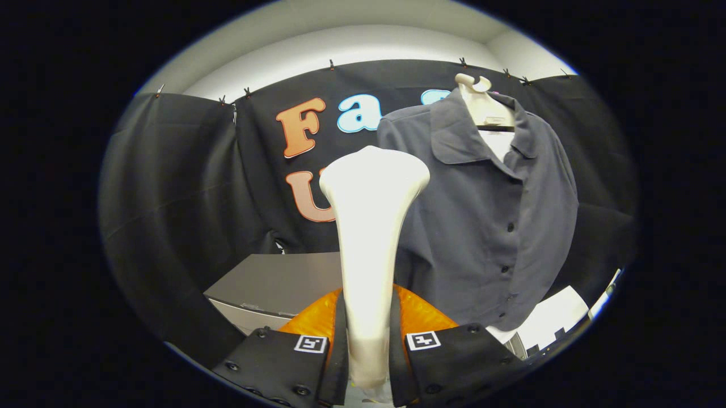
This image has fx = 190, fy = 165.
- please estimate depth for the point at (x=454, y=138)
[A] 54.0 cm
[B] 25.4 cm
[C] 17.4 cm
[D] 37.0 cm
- B
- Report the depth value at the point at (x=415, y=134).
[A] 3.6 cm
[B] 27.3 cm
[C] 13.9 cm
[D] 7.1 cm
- B
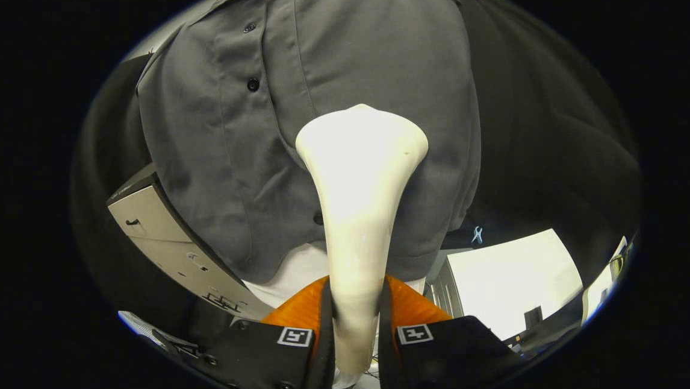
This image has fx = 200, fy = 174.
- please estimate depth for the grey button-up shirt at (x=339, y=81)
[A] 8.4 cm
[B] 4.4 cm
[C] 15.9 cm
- C
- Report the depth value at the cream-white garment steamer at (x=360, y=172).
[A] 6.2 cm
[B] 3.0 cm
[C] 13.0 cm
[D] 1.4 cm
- C
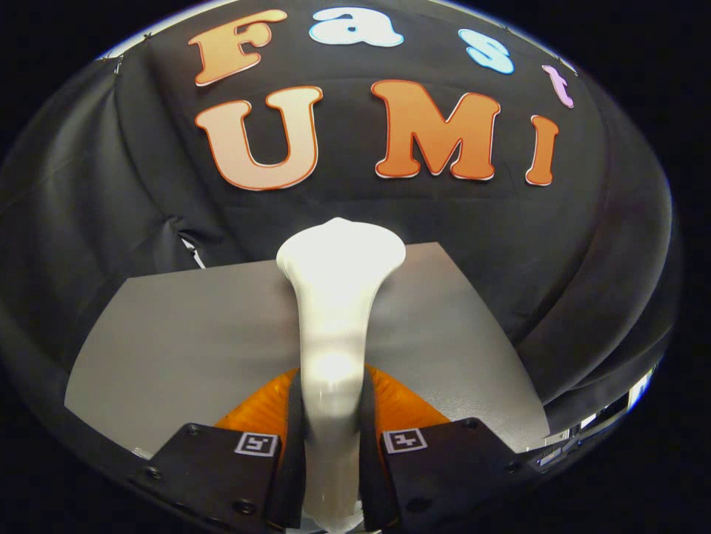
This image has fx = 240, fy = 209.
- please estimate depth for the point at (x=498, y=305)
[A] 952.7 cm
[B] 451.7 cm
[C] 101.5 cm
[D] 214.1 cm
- C
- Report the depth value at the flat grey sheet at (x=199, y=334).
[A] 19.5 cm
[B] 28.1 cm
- A
